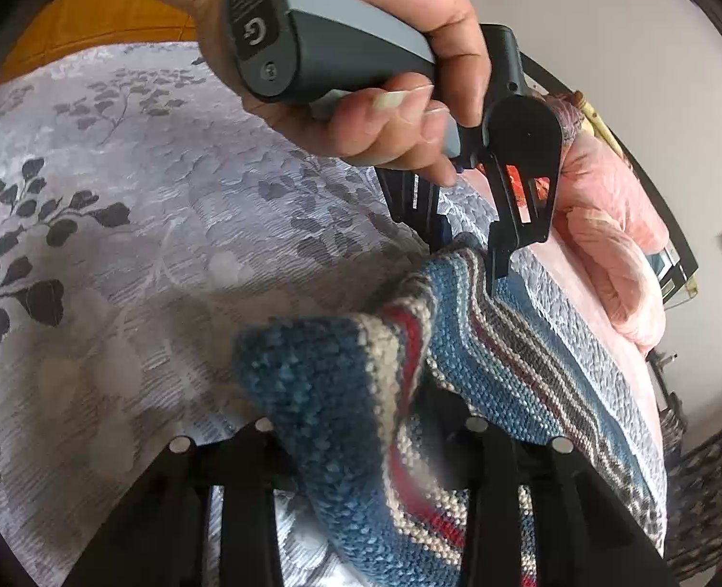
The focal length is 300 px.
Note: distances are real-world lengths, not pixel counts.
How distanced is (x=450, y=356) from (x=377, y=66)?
0.138 metres

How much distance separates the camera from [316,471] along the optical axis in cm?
7.1

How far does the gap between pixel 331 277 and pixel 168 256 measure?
0.294 feet

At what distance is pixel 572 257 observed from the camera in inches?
25.70

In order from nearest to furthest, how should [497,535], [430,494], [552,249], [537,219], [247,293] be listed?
[497,535], [430,494], [247,293], [537,219], [552,249]

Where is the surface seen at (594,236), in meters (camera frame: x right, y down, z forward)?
(0.626, -0.157, 0.595)

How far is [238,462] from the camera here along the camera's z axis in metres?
0.063

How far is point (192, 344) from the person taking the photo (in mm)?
103

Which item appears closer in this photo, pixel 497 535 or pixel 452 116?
pixel 497 535

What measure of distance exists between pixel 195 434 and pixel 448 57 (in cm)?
16.9

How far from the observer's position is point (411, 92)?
0.072 meters

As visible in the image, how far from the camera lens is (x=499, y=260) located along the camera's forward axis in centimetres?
18.6

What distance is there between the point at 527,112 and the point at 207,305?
179 millimetres

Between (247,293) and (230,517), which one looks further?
(247,293)

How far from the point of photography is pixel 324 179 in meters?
0.226

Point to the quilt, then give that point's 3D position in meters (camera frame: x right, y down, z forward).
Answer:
(130, 224), at (-0.119, -0.036, 0.114)

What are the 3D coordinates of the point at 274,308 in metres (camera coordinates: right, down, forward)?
(-0.041, 0.007, 0.134)

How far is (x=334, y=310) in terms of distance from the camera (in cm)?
15.1
